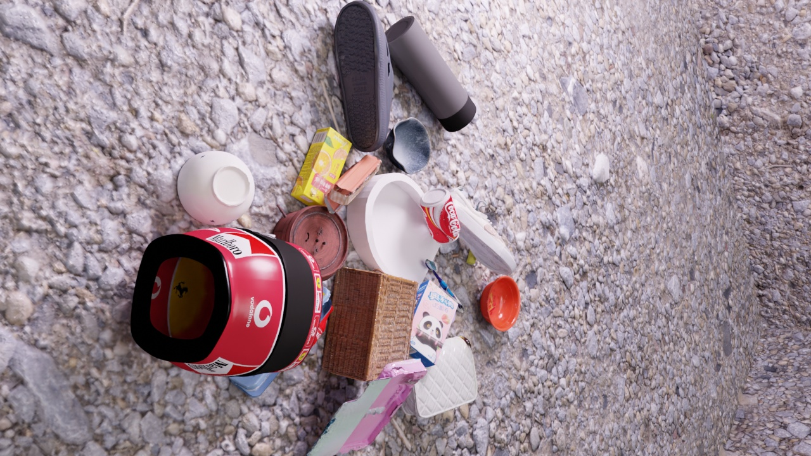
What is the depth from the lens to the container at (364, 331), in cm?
104.7
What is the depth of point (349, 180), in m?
0.990
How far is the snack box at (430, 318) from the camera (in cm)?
115.8
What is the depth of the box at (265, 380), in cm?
93.6
